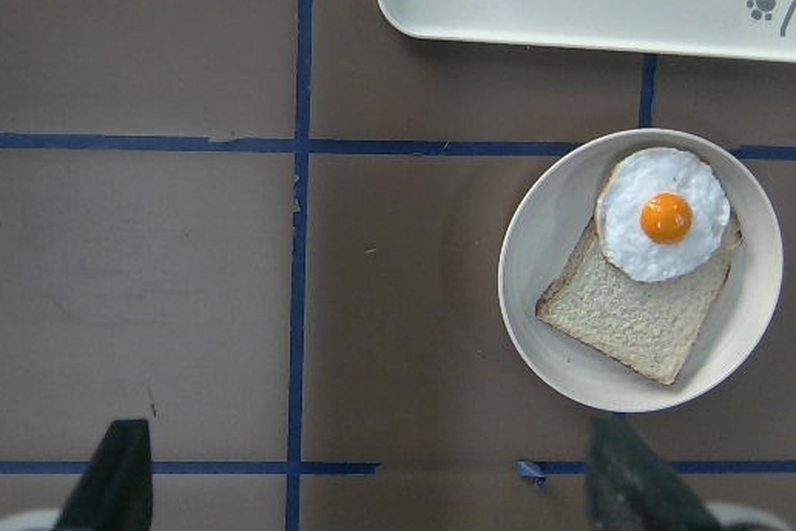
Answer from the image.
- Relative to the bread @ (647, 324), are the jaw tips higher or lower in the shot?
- Lower.
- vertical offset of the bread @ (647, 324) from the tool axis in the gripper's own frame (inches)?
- 3.2 in down.
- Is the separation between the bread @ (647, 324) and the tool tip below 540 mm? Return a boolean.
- True
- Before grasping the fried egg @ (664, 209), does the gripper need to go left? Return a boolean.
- False
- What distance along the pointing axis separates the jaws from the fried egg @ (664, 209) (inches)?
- About 12.6 in.
